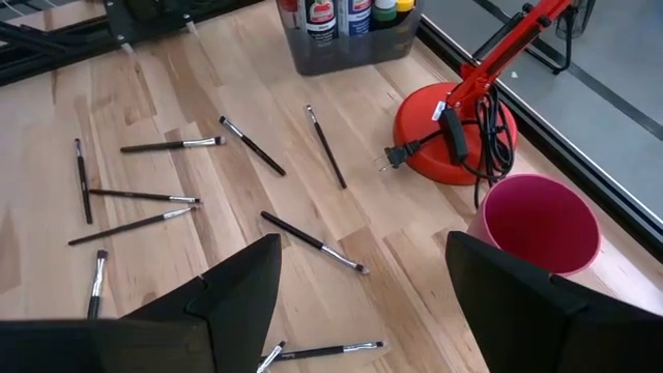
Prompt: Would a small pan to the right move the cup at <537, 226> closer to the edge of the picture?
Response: no

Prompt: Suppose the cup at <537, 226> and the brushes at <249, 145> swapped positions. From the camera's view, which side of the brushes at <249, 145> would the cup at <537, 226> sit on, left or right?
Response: left

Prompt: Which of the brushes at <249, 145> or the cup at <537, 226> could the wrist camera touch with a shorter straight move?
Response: the cup

